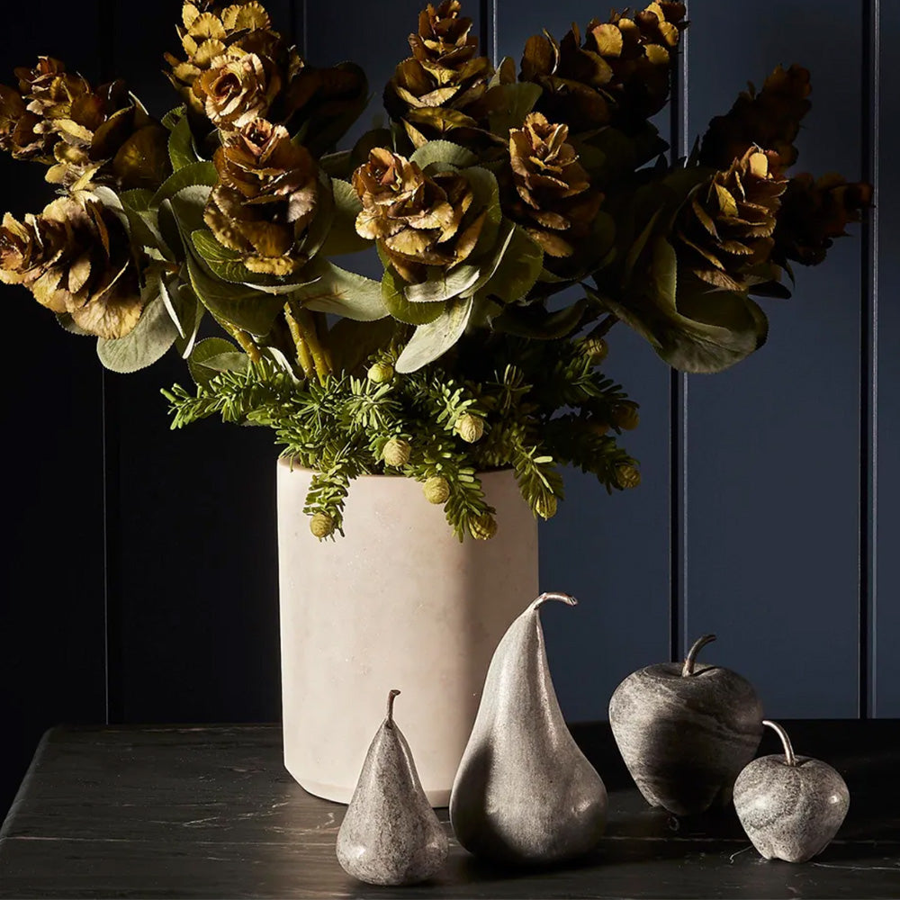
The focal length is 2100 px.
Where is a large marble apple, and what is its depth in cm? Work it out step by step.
Location: (687, 732)
Edge pixels: (683, 814), (696, 642)
Size in pixels = sqrt((696 - 683)**2 + (814 - 642)**2) = 172 px
Real size ~ 12.8 cm
Depth = focal length * real size / size in pixels = 2100 * 12.8 / 172 = 156.3 cm
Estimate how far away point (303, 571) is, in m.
1.575
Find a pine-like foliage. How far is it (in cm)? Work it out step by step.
Location: (432, 427)
Edge pixels: (173, 423), (616, 430)
Size in pixels = sqrt((616 - 173)**2 + (430 - 423)**2) = 443 px
Real size ~ 32.2 cm
Depth = focal length * real size / size in pixels = 2100 * 32.2 / 443 = 152.6 cm
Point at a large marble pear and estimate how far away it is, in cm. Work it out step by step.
Location: (526, 763)
Edge pixels: (526, 609), (528, 863)
Size in pixels = sqrt((528 - 526)**2 + (863 - 609)**2) = 254 px
Real size ~ 17.7 cm
Depth = focal length * real size / size in pixels = 2100 * 17.7 / 254 = 146.3 cm
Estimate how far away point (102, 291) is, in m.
1.429
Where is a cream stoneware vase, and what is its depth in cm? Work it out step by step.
Location: (393, 625)
Edge pixels: (326, 797), (488, 473)
Size in pixels = sqrt((488 - 326)**2 + (797 - 473)**2) = 362 px
Real size ~ 26.9 cm
Depth = focal length * real size / size in pixels = 2100 * 26.9 / 362 = 156.0 cm
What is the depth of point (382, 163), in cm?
138.3
